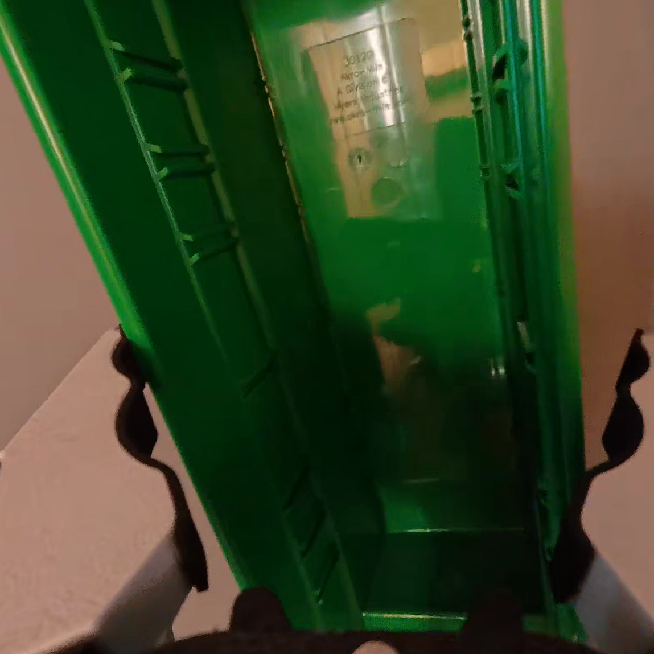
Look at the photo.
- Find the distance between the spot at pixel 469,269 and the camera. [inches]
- 7.1 inches
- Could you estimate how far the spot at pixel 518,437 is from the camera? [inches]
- 7.6 inches
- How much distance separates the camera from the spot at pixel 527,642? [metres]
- 0.048 metres
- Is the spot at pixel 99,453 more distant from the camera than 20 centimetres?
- no
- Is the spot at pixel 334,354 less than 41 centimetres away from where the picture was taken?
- yes
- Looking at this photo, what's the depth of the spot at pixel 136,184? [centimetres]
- 12.6 centimetres
